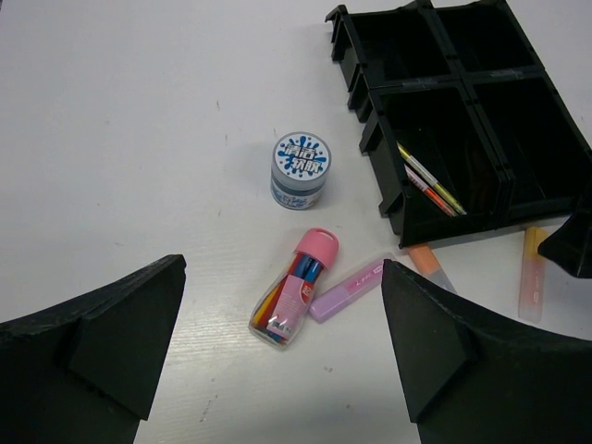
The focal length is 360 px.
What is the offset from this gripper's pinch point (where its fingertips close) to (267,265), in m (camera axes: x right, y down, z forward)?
(-0.026, 0.029, 0.263)

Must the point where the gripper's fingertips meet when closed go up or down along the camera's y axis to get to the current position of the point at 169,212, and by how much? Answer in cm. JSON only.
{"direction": "up", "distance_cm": 3.2}

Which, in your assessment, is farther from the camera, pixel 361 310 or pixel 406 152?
pixel 406 152

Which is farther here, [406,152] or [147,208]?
[406,152]

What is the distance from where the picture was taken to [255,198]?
0.442m

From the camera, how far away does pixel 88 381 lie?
0.082 meters

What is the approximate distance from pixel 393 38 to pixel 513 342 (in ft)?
1.917

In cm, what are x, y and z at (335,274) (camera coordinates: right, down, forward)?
(4.5, 5.6, 41.5)

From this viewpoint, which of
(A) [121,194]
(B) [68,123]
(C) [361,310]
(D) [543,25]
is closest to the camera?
(C) [361,310]

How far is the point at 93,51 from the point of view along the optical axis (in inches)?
19.91

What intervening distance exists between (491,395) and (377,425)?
1.126 ft

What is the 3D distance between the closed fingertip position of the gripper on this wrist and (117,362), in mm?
71

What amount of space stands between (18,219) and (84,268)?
0.331 ft

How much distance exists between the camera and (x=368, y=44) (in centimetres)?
54.8

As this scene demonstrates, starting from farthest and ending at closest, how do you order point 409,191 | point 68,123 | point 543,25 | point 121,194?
1. point 543,25
2. point 68,123
3. point 121,194
4. point 409,191

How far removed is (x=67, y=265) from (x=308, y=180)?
10.97 inches

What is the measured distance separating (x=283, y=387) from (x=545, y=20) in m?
0.709

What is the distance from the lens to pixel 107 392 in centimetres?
9.0

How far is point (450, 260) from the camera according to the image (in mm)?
431

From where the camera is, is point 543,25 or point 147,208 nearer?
point 147,208

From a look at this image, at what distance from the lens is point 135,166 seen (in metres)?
0.445

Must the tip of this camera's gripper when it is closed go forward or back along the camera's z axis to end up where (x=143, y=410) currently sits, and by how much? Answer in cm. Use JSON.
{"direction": "back", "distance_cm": 3.7}

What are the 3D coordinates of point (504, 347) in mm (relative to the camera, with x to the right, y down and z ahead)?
(36, 21, 62)

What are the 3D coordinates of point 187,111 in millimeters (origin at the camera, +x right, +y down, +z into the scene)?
(-144, -151, 480)

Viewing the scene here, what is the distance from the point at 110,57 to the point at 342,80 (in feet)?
1.078

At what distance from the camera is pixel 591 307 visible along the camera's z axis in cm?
42.3

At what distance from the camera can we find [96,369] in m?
0.085
